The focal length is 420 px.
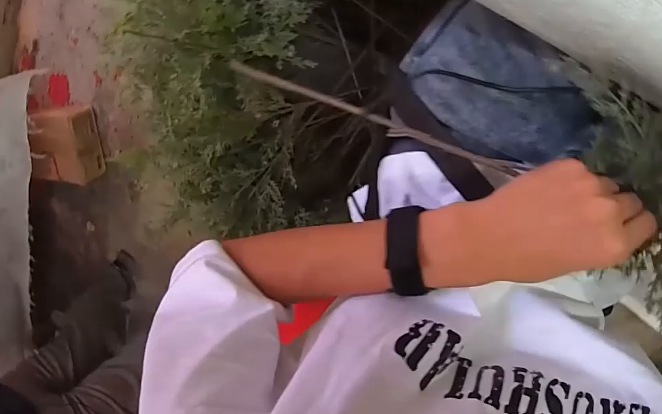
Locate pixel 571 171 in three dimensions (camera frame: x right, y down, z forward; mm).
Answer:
(149, -18, 231)

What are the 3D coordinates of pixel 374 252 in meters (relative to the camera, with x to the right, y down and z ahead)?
(0.029, 0.031, 0.281)

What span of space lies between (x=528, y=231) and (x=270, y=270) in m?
0.180

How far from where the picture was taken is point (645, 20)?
0.172 meters

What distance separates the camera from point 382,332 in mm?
256

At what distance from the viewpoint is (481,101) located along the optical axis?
0.329 metres

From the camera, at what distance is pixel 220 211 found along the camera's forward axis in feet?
2.490

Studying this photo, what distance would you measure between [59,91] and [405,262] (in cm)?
145.5

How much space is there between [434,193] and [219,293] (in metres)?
0.190

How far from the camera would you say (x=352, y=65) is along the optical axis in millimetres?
721

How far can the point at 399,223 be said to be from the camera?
0.931ft

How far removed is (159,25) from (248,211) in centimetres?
40.6

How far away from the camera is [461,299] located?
0.291m

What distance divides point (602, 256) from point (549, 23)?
14.7cm

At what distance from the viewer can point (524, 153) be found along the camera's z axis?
1.003ft

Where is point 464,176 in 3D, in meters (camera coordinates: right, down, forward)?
(0.107, -0.024, 0.326)

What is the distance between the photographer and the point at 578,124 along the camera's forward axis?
281 mm
